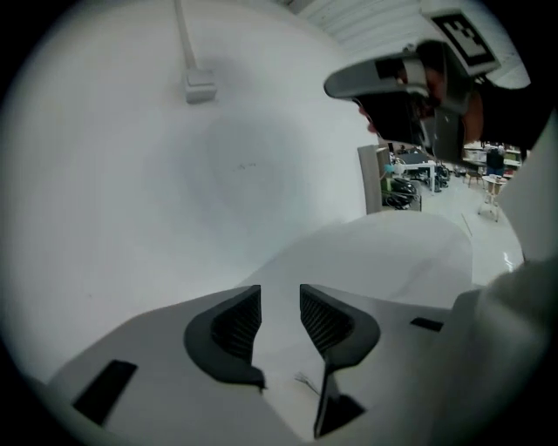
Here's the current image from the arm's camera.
Prompt: Range to the point at column 328, row 197? Use a full sentence.
Response: As far as I can tell, the point at column 328, row 197 is 634 millimeters from the camera.

Prompt: Say how far the point at column 293, row 208 is from the point at column 201, row 147. Use a full sentence.
Response: Taking depth into account, the point at column 293, row 208 and the point at column 201, row 147 are 359 millimeters apart.

Prompt: At what distance from the camera does the point at column 293, row 208 appear? Use a full sentence.
Response: The range from the camera to the point at column 293, row 208 is 497 millimeters.

Prompt: Quick one: the point at column 259, row 189 nearer the lens than the point at column 316, row 300? Return a boolean.
Response: false

Prompt: Please tell me the depth of the point at column 201, row 147 as seen from the camera. Use a full sentence.
Response: The point at column 201, row 147 appears at a camera distance of 282 millimeters.

Prompt: How far away does the point at column 241, row 200 sit from the point where this was shot? Use a full sentence.
Response: In this image, the depth of the point at column 241, row 200 is roughly 371 millimeters.

Prompt: Now find how far the point at column 316, row 300 is from the point at column 241, row 200. Use a full sentence.
Response: The 3D distance between the point at column 241, row 200 and the point at column 316, row 300 comes to 336 millimeters.

Prompt: Tell me the distance from the camera to the point at column 200, row 118. Use a full sentence.
Response: The depth of the point at column 200, row 118 is 262 millimeters.

